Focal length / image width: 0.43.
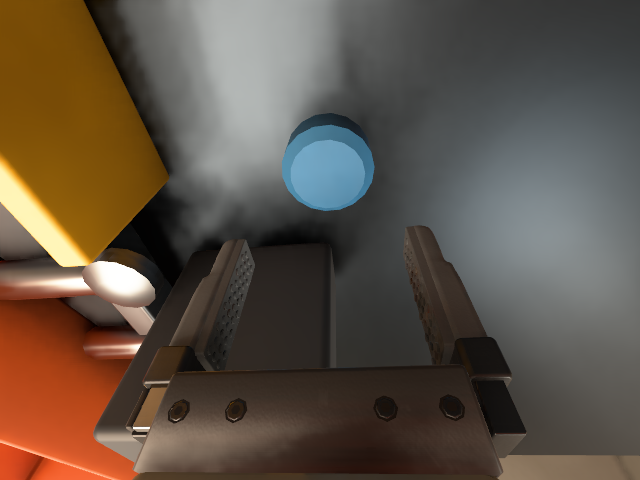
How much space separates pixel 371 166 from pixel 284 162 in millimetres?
51

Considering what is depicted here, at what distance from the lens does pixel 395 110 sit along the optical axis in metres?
0.173

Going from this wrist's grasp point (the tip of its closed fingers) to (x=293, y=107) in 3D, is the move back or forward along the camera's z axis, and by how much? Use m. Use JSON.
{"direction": "forward", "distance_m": 0.044}

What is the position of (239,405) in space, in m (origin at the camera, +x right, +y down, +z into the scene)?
(-0.017, 0.036, 0.063)

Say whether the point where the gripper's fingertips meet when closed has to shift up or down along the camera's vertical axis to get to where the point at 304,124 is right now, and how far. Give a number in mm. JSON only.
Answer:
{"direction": "up", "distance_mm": 71}

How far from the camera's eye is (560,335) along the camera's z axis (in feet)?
1.017

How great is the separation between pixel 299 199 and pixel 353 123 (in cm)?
5.6

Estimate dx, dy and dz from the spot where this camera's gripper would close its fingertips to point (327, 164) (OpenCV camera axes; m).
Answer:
(0.002, -0.046, 0.036)

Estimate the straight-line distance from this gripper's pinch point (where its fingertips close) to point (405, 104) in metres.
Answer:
0.104

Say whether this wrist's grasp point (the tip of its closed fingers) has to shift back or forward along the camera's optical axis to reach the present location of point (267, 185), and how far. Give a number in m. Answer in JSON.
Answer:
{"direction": "forward", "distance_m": 0.078}

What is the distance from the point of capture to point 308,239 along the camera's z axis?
0.781 ft

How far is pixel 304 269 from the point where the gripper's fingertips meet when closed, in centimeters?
8.5

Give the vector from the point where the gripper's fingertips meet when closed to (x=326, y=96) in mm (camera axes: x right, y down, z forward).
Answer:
(1, -87, 39)

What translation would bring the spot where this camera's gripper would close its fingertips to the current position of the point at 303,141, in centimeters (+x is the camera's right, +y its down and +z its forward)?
(-1.2, -5.8, 3.1)

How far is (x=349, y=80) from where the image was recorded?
16.4 cm

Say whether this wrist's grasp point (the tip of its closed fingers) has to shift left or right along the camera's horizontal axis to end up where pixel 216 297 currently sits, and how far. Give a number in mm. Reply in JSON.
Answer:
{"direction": "left", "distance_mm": 39}

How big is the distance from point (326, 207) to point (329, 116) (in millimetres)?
54

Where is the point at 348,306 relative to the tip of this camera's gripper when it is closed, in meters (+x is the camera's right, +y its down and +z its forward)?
(0.026, 0.064, 0.161)

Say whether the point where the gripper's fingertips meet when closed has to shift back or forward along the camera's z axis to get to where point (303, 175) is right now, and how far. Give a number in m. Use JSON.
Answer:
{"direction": "forward", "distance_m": 0.041}

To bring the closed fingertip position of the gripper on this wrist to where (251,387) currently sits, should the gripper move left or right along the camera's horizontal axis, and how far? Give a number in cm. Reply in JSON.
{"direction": "left", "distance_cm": 1.8}
